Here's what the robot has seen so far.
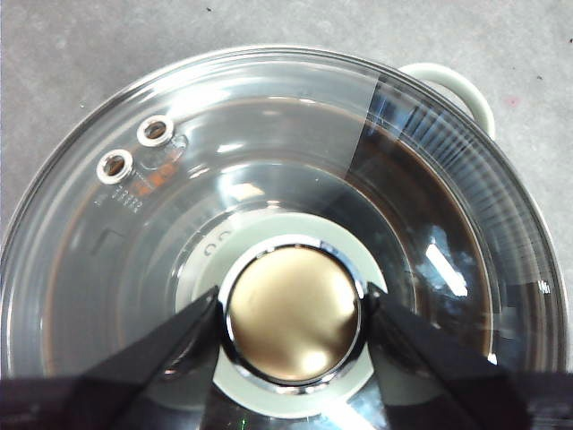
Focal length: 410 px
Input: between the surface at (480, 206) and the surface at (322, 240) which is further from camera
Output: surface at (480, 206)
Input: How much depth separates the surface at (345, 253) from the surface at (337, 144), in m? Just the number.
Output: 0.062
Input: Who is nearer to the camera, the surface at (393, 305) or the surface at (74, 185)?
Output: surface at (393, 305)
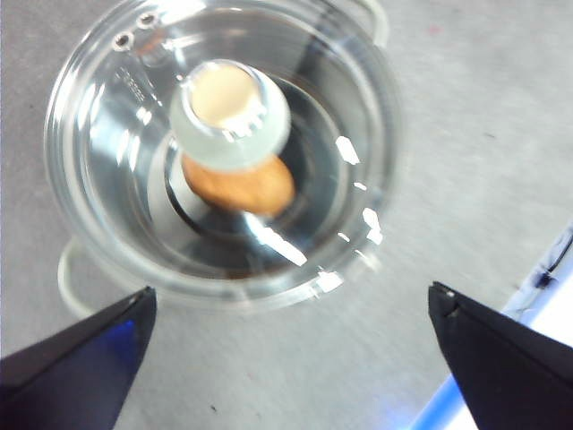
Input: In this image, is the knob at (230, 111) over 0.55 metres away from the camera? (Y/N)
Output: N
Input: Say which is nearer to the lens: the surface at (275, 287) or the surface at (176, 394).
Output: surface at (275, 287)
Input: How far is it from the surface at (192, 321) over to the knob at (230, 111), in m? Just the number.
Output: 0.240
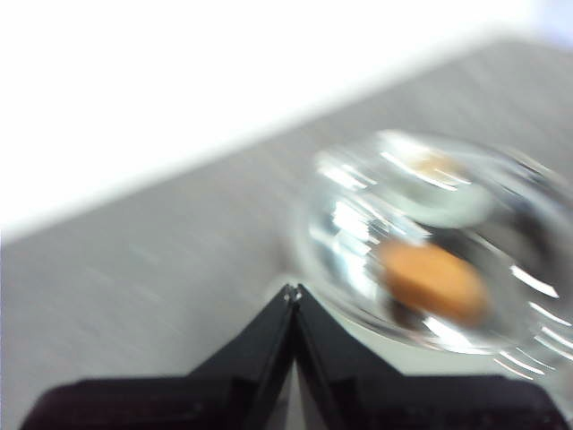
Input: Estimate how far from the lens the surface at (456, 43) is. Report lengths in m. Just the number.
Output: 0.934
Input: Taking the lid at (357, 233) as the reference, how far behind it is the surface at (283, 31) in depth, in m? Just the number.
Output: 0.305
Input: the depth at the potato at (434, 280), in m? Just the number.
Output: 0.356
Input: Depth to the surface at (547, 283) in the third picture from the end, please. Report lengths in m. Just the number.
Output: 0.164
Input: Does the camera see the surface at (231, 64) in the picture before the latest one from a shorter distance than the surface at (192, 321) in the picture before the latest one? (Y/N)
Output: Y
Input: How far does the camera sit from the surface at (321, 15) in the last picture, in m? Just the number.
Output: 0.763
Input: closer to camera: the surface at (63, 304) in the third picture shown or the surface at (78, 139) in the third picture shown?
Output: surface at (63, 304) in the third picture shown
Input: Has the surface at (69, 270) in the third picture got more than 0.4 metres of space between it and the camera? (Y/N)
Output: Y
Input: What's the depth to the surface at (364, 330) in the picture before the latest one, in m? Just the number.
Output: 0.400
